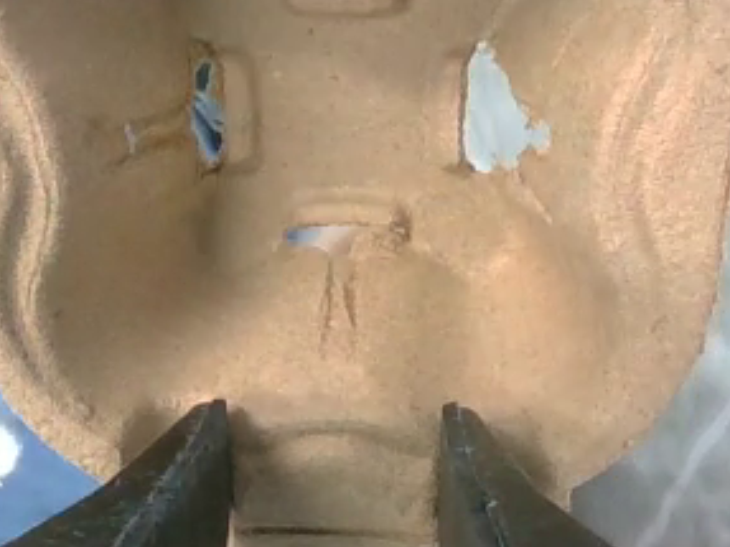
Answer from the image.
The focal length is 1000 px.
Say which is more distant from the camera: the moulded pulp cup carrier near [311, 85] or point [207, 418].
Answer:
moulded pulp cup carrier near [311, 85]
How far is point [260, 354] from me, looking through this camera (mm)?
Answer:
154
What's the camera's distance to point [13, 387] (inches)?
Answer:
5.6
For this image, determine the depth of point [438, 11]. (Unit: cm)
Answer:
15.1
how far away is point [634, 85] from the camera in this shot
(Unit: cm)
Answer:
12.7
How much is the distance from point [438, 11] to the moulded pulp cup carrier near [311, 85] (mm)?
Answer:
23
